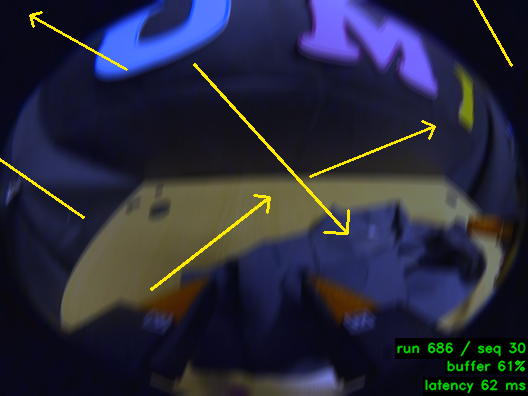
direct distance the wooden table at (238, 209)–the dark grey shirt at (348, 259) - 20.9 centimeters
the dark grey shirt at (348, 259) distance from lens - 20.1 centimeters
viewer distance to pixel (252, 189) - 37.2 centimeters
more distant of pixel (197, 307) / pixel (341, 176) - pixel (341, 176)
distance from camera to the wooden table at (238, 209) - 31.8 centimeters
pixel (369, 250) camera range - 21.3 centimeters
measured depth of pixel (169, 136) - 30.1 centimeters
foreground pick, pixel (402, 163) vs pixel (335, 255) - pixel (335, 255)
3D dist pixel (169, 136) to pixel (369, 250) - 42.2 centimeters
